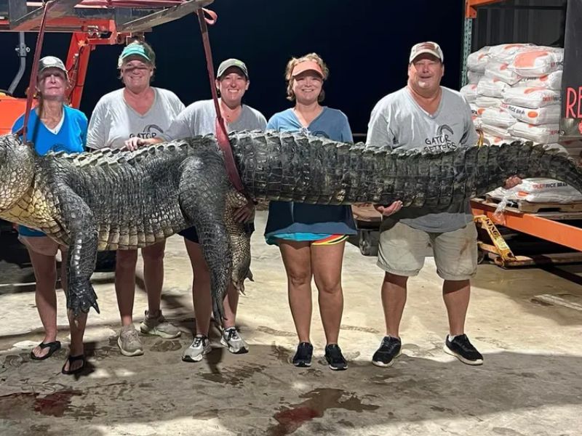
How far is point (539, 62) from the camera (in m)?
4.809
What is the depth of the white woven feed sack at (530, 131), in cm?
484.4
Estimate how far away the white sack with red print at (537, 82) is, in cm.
474.6
